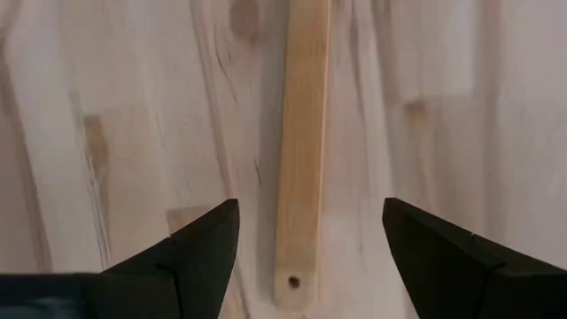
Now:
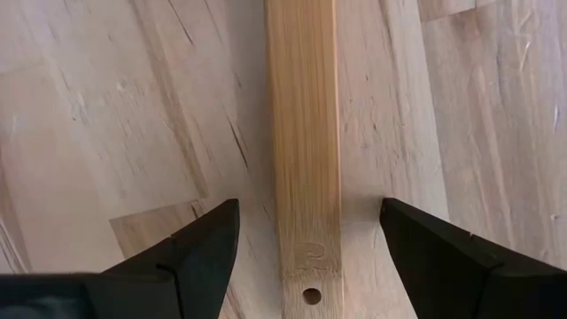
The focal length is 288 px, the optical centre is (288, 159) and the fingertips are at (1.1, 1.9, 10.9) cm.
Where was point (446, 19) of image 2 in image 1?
[401, 106]
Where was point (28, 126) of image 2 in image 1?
[129, 145]
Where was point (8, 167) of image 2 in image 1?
[111, 170]
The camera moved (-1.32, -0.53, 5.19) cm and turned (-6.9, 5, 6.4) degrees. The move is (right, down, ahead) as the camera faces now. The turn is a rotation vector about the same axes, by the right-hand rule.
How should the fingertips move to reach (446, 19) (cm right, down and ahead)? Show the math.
In image 1: (401, 106)
Lens distortion: small
With the camera's turn undone = (401, 106) rotated by (6.9, -5, -6.4) degrees = (368, 60)
Disparity in x = 368 - 446 = -78 px
Pixels from centre = 368 - 288 = 80 px
Depth = (focal length × move right - pixels from centre × move ahead) / disparity = (288 × (-1.32) - 80 × 5.19) / (-78) = (-380.16 - 415.2) / (-78) = -795.36 / (-78) = 10.2 cm
Right of the camera ≈ 5.7 cm
Down from the camera ≈ -5.1 cm
Offset = (right, down, depth) - fingertips = (5.7, -5.1, 10.2) - (1.1, 1.9, 10.9) = (4.6, -7.0, -0.7) cm
Between the fingers? no
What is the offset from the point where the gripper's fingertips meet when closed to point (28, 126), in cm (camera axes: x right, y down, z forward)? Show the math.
In image 1: (129, 145)
Lens distortion: small
With the camera's turn undone = (129, 145) rotated by (6.9, -5, -6.4) degrees = (90, 129)
Disparity in x = 90 - 28 = 62 px
Pixels from centre = 90 - 288 = -198 px
Depth = (focal length × move right - pixels from centre × move ahead) / disparity = (288 × (-1.32) - (-198) × 5.19) / 62 = (-380.16 - (-1027.62)) / 62 = 647.46 / 62 = 10.4 cm
Right of the camera = (x - centre x) × depth / focal length = (28 - 288) × 10.4 / 288 = -9.4 cm
Down from the camera = (y - centre y) × depth / focal length = (126 - 159) × 10.4 / 288 = -1.2 cm
Offset = (right, down, depth) - fingertips = (-9.4, -1.2, 10.4) - (1.1, 1.9, 10.9) = (-10.5, -3.1, -0.5) cm
Between the fingers? no
